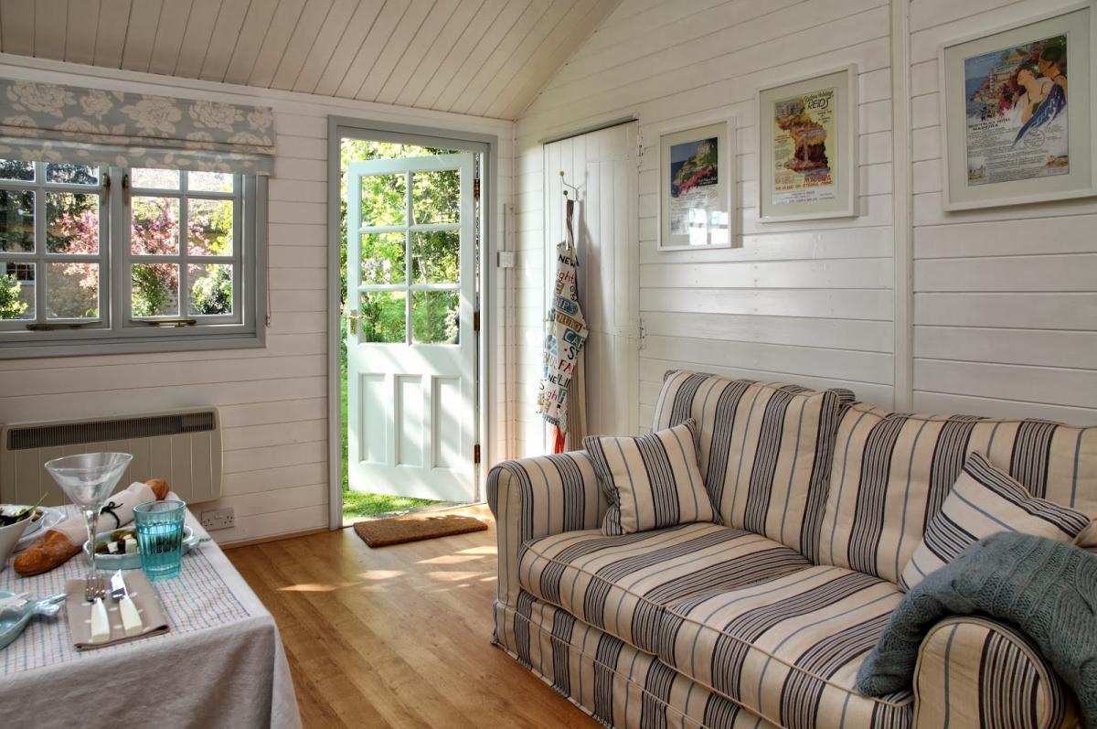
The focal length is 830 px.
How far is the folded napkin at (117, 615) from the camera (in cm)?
140.1
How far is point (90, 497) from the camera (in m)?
1.51
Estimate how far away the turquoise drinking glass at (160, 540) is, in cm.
161.5
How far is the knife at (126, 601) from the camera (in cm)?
140.1
